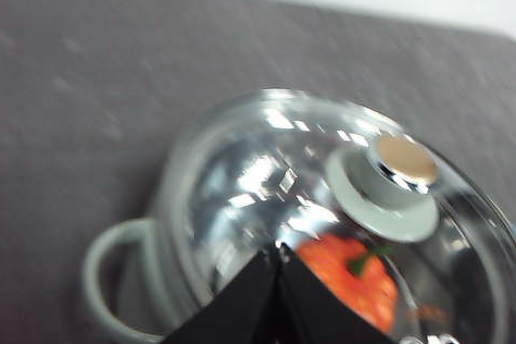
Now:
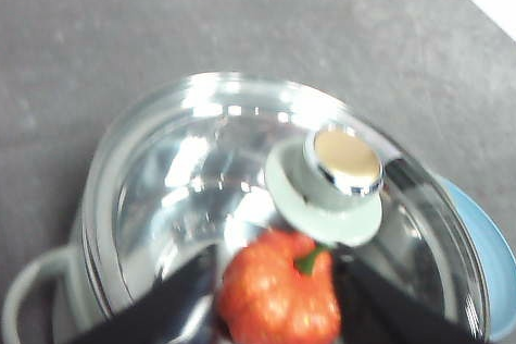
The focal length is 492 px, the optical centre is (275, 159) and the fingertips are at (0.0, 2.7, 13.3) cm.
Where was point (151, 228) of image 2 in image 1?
[215, 228]
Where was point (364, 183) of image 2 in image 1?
[420, 182]
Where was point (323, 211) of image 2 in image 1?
[379, 207]
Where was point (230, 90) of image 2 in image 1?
[297, 107]
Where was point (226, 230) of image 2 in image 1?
[282, 235]
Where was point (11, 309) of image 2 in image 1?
[94, 264]
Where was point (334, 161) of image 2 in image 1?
[394, 162]
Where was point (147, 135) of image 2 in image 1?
[220, 139]
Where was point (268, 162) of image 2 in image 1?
[331, 164]
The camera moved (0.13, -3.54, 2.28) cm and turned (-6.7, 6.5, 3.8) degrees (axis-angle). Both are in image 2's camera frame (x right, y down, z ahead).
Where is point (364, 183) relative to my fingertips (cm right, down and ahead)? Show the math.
In image 1: (420, 182)
Lens distortion: small
Corrected for the turn = (420, 182) rotated by (6.7, -6.5, -3.8) degrees = (361, 117)
Parallax in y = 117 - 183 = -66 px
Pixels from centre = 117 - 159 = -42 px
Depth = (focal length · move down - pixels from centre · move ahead) / parallax = (492 · (-3.54) - (-42) · 2.28) / (-66) = (-1741.68 - (-95.76)) / (-66) = -1645.92 / (-66) = 24.9 cm
Right of the camera = (x - centre x) · depth / focal length = (364 - 275) · 24.9 / 492 = 4.5 cm
Down from the camera = (y - centre y) · depth / focal length = (183 - 159) · 24.9 / 492 = 1.2 cm
Offset = (right, down, depth) - fingertips = (4.5, 1.2, 24.9) - (0.0, 2.7, 13.3) = (4.5, -1.5, 11.6) cm
Would closing now pinch that exact spot? no
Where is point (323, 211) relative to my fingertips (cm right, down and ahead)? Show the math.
In image 1: (379, 207)
Lens distortion: small
Corrected for the turn = (379, 207) rotated by (6.7, -6.5, -3.8) degrees = (323, 144)
Parallax in y = 144 - 211 = -67 px
Pixels from centre = 144 - 159 = -15 px
Depth = (focal length · move down - pixels from centre · move ahead) / parallax = (492 · (-3.54) - (-15) · 2.28) / (-67) = (-1741.68 - (-34.2)) / (-67) = -1707.48 / (-67) = 25.5 cm
Right of the camera = (x - centre x) · depth / focal length = (323 - 275) · 25.5 / 492 = 2.5 cm
Down from the camera = (y - centre y) · depth / focal length = (211 - 159) · 25.5 / 492 = 2.7 cm
Offset = (right, down, depth) - fingertips = (2.5, 2.7, 25.5) - (0.0, 2.7, 13.3) = (2.5, 0.0, 12.2) cm
Would closing now pinch that exact spot? no
